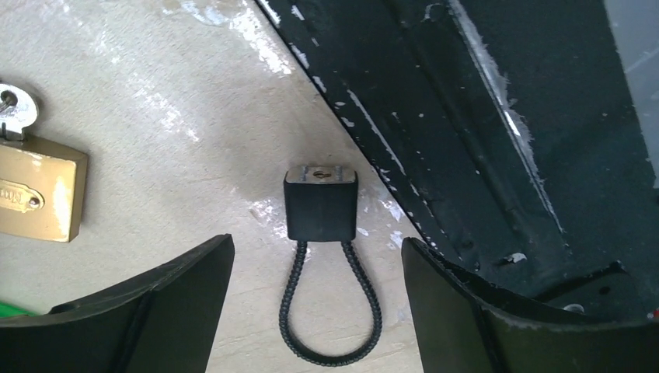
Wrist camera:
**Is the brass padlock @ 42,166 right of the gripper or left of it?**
Left.

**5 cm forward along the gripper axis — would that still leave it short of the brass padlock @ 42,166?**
No.

